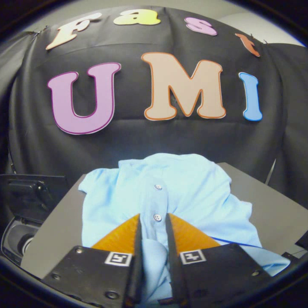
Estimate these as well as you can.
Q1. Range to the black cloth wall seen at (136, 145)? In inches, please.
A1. 20.1in

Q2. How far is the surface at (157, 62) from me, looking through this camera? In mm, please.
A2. 405mm

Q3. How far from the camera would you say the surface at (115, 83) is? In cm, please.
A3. 42.2cm

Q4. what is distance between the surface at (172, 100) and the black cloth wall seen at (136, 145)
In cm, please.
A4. 22.9cm

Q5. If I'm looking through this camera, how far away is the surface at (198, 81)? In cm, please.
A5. 44.5cm

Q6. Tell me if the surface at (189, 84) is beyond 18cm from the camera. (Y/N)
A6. Y

